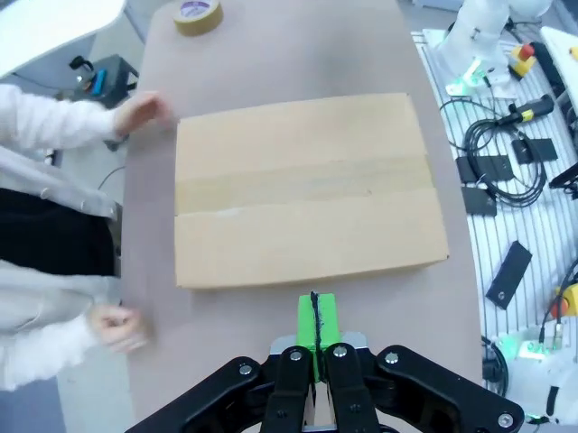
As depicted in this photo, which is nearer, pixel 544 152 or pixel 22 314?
pixel 22 314

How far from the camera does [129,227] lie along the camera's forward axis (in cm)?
52.9

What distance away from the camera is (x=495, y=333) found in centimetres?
57.8

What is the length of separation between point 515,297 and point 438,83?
0.550 m

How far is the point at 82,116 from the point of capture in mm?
476

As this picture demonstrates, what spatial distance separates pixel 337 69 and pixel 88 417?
1.840m

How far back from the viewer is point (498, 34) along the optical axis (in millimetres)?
549

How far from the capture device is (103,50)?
5.844 ft

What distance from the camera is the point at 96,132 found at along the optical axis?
0.492m

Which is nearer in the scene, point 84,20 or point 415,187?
point 415,187

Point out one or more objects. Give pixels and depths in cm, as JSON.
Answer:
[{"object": "tape roll", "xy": [197, 15], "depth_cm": 58.4}, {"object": "box", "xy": [308, 189], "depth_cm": 41.4}]

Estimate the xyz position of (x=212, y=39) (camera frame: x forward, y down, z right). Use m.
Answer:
(0.615, -0.389, -0.161)

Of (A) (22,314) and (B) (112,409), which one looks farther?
(B) (112,409)

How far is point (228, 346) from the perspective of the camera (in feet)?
1.560

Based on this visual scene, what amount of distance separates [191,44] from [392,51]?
0.421 metres

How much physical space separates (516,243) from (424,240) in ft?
1.310

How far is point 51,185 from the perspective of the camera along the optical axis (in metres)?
0.488

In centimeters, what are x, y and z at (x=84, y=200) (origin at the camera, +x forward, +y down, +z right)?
(57.0, -4.1, -40.8)
